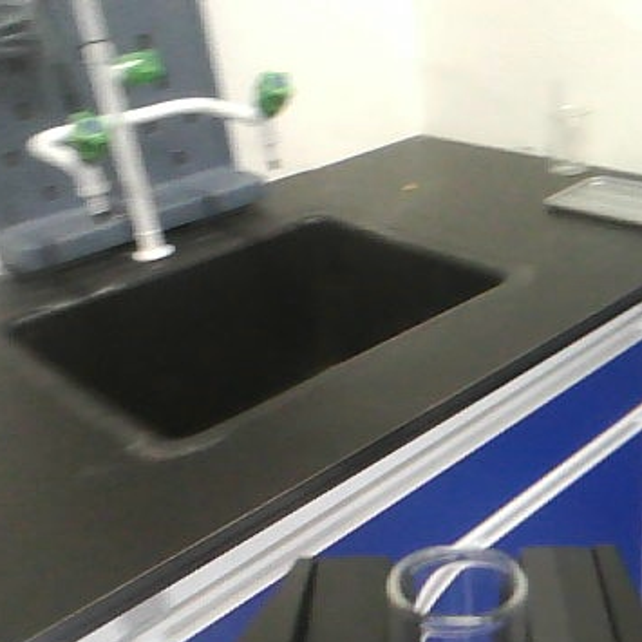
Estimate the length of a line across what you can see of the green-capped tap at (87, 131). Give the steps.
Physical size ≈ 5.0 cm
Endpoints: (87, 113), (87, 161)
Size in pixels = 161 - 113 = 48 px
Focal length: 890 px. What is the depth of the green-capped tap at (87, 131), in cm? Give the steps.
Distance from the camera = focal length × physical size / size in pixels = 890 × 5.0 / 48 = 92.7 cm
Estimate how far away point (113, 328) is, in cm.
116.2
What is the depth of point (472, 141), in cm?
166.2
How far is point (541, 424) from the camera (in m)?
1.061
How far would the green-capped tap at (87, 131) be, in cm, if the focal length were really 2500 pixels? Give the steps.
Distance from the camera = focal length × physical size / size in pixels = 2500 × 5.0 / 48 = 260.4 cm
